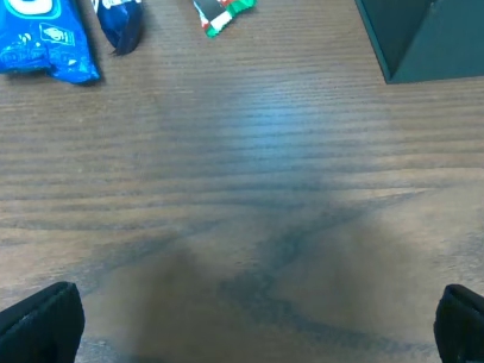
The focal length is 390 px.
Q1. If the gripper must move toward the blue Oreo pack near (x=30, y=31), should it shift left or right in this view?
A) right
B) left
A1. B) left

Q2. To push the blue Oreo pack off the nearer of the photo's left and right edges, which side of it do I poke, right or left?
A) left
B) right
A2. B) right

